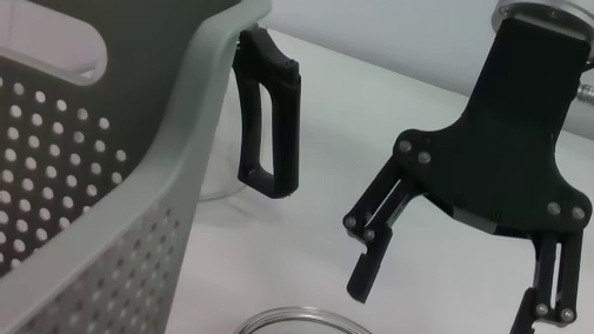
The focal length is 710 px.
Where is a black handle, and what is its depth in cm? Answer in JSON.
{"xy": [260, 64], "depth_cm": 43.6}
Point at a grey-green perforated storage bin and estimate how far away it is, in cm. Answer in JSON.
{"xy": [102, 158], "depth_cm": 28.8}
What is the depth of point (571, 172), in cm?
70.5
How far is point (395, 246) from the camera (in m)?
0.49
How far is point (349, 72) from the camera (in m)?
0.81
